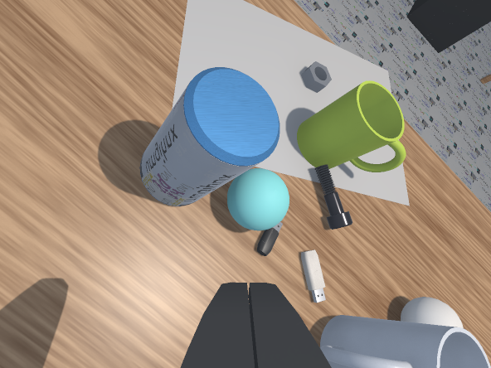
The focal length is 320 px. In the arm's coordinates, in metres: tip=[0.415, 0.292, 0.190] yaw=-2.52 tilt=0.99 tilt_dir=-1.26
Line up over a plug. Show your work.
Plug: at (268, 239)
Where the gripper would land if lowered vertically: (132, 285)
Offset right in the image ≈ 0.121 m
Offset up in the image ≈ 0.041 m
Image right, in the arm's axes = (cos(yaw), sin(yaw)) = (cos(-2.52), sin(-2.52)) = (-0.813, -0.582)
Image up, in the arm's axes = (-sin(yaw), cos(yaw)) = (0.582, -0.813)
Move = offset right × image right + offset up × image up = 0.121 × (-0.813, -0.582) + 0.041 × (0.582, -0.813) = (-0.075, -0.104) m
New position = tip + move = (0.415, 0.292) + (-0.075, -0.104) = (0.340, 0.188) m
Distance to move = √((-0.075)² + (-0.104)²) = 0.128 m
Already lined up (within 0.02 m)? 0.128 ≥ 0.02, so no
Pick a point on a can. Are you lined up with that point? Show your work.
Can: at (210, 137)
Where the gripper would land if lowered vertically: (132, 285)
Offset right in the image ≈ 0.009 m
Offset up in the image ≈ 0.077 m
Image right, in the arm's axes = (cos(yaw), sin(yaw)) = (cos(-2.52), sin(-2.52)) = (-0.813, -0.582)
Image up, in the arm's axes = (-sin(yaw), cos(yaw)) = (0.582, -0.813)
Move = offset right × image right + offset up × image up = 0.009 × (-0.813, -0.582) + 0.077 × (0.582, -0.813) = (0.037, -0.068) m
New position = tip + move = (0.415, 0.292) + (0.037, -0.068) = (0.452, 0.224) m
Distance to move = √(0.037² + (-0.068)²) = 0.077 m
Lined up (within 0.02 m)? 0.077 ≥ 0.02, so no
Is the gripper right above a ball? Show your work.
Ball: at (258, 199)
Where the gripper would land if lowered vertically: (132, 285)
Offset right in the image ≈ 0.084 m
Offset up in the image ≈ 0.068 m
Image right, in the arm's axes = (cos(yaw), sin(yaw)) = (cos(-2.52), sin(-2.52)) = (-0.813, -0.582)
Image up, in the arm's axes = (-sin(yaw), cos(yaw)) = (0.582, -0.813)
Move = offset right × image right + offset up × image up = 0.084 × (-0.813, -0.582) + 0.068 × (0.582, -0.813) = (-0.029, -0.104) m
New position = tip + move = (0.415, 0.292) + (-0.029, -0.104) = (0.386, 0.188) m
Distance to move = √((-0.029)² + (-0.104)²) = 0.108 m
Lined up (within 0.02 m)? 0.108 ≥ 0.02, so no
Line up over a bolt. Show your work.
Bolt: at (333, 200)
Where the gripper would land if lowered vertically: (132, 285)
Offset right in the image ≈ 0.202 m
Offset up in the image ≈ 0.089 m
Image right, in the arm's axes = (cos(yaw), sin(yaw)) = (cos(-2.52), sin(-2.52)) = (-0.813, -0.582)
Image up, in the arm's axes = (-sin(yaw), cos(yaw)) = (0.582, -0.813)
Move = offset right × image right + offset up × image up = 0.202 × (-0.813, -0.582) + 0.089 × (0.582, -0.813) = (-0.112, -0.190) m
New position = tip + move = (0.415, 0.292) + (-0.112, -0.190) = (0.303, 0.102) m
Distance to move = √((-0.112)² + (-0.190)²) = 0.221 m
Already lined up (within 0.02 m)? 0.221 ≥ 0.02, so no
